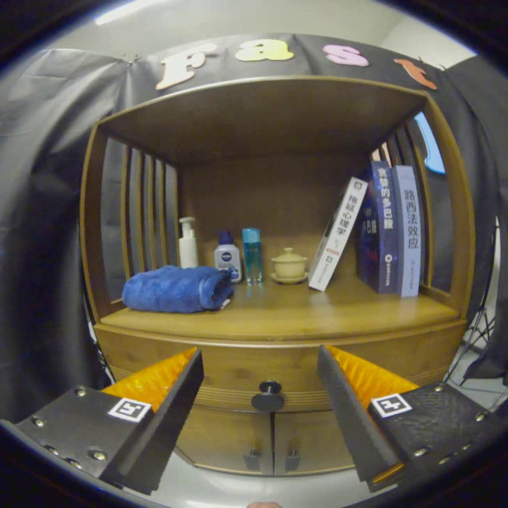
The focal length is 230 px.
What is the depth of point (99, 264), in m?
0.296
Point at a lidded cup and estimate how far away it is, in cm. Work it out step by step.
Position in the image: (289, 264)
Endpoints: (272, 265), (307, 265)
Size in pixels = 307 - 272 = 35 px
Real size ≈ 7.3 cm
Distance from the camera = focal length * real size / size in pixels = 230 * 7.3 / 35 = 48.0 cm
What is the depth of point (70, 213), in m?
0.538
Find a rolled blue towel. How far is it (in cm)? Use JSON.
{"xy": [176, 288], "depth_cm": 32.4}
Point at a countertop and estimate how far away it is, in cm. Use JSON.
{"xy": [298, 314], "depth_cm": 31.2}
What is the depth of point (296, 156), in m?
0.537
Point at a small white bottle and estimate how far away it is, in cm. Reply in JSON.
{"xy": [228, 257], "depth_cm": 52.6}
